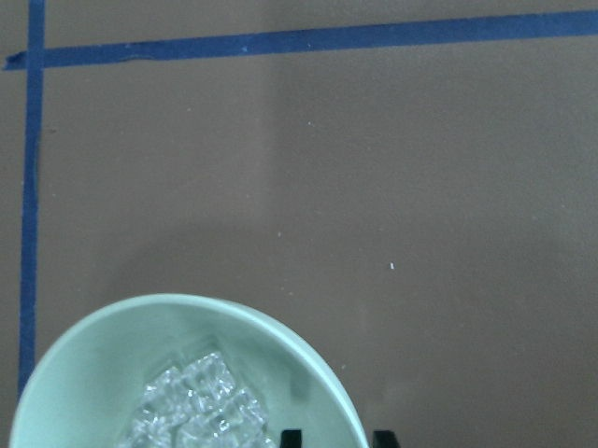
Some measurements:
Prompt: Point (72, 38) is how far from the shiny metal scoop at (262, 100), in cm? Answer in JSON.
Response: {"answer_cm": null}

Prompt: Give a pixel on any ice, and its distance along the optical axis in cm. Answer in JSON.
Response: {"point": [196, 411], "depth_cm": 19.1}

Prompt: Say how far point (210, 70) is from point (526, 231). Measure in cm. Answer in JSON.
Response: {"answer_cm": 15.7}

